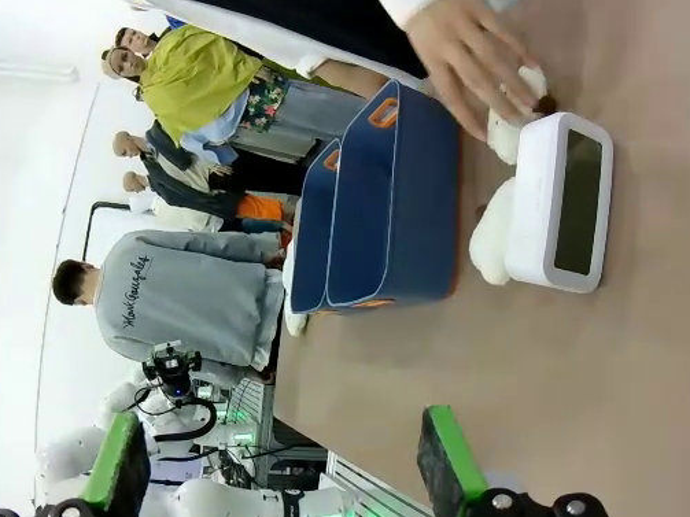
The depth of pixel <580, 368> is 37.4cm.
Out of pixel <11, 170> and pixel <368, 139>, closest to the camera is pixel <368, 139>.
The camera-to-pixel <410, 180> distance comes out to 55.9cm.
